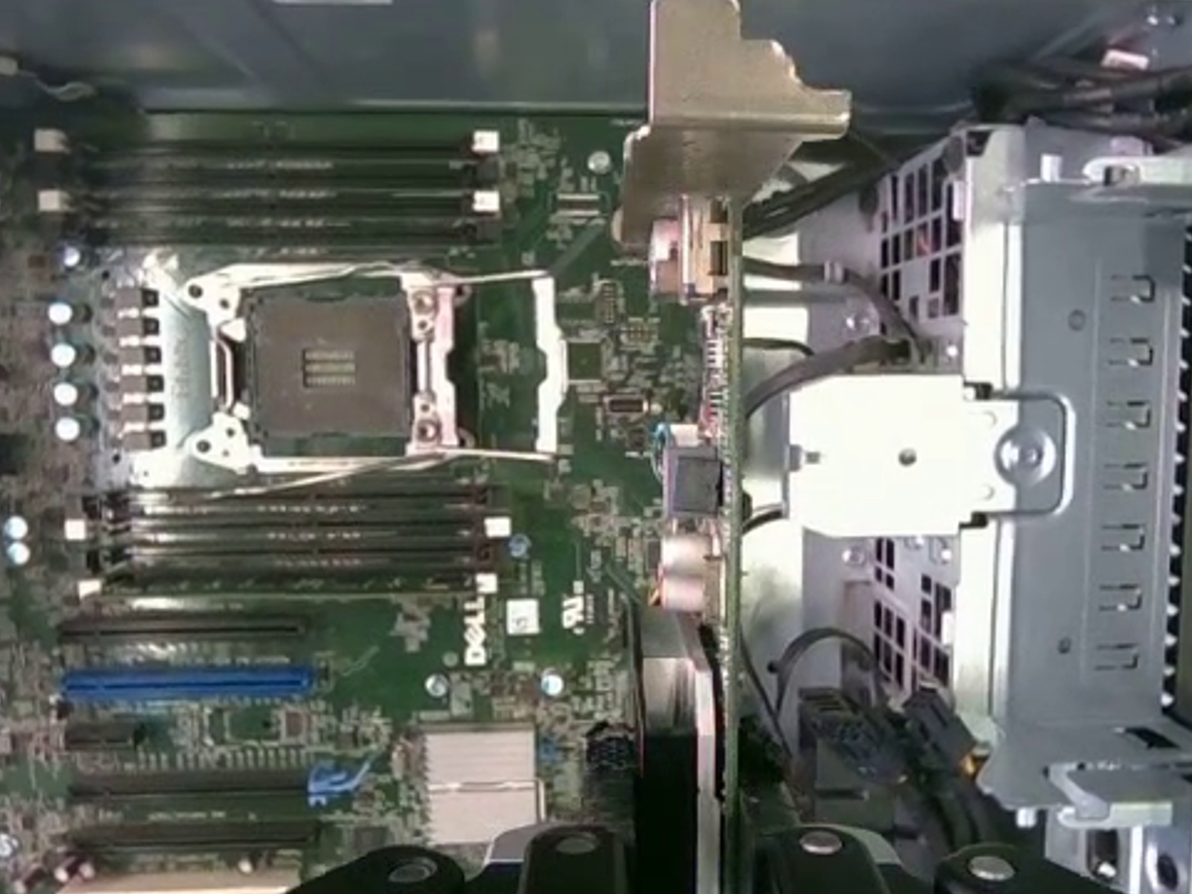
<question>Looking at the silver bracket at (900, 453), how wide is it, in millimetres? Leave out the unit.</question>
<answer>48</answer>
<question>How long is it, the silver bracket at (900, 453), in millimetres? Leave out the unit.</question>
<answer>84</answer>
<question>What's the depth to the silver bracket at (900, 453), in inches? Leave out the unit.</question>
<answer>11.5</answer>
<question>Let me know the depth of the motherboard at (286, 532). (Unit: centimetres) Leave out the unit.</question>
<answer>36.0</answer>
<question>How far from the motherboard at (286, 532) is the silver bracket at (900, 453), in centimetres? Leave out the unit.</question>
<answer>22.1</answer>
